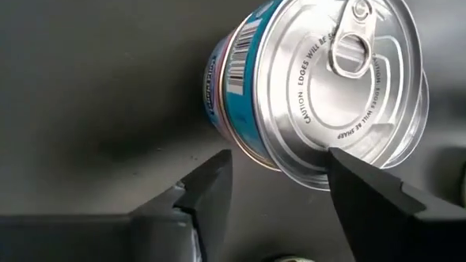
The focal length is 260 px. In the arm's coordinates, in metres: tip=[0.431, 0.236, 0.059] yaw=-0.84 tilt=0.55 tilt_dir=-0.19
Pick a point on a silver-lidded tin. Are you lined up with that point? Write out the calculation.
Silver-lidded tin: pixel (324, 83)
Where the gripper would land: (275, 163)
Error right in the picture ~ 0.011 m
Error up in the picture ~ 0.033 m
Picture right, in the arm's axes = (cos(yaw), sin(yaw)) = (cos(-0.84), sin(-0.84)) = (0.667, -0.745)
Picture up, in the arm's axes = (-sin(yaw), cos(yaw)) = (0.745, 0.667)
Move = error right * picture right + error up * picture up = 0.011 * (0.667, -0.745) + 0.033 * (0.745, 0.667) = (0.032, 0.014) m
Goal = tip + move = (0.431, 0.236) + (0.032, 0.014) = (0.463, 0.250) m
Distance to move = sqrt(0.032**2 + 0.014**2) = 0.035 m
Lined up (within 0.02 m)? 0.035 >= 0.02, so no
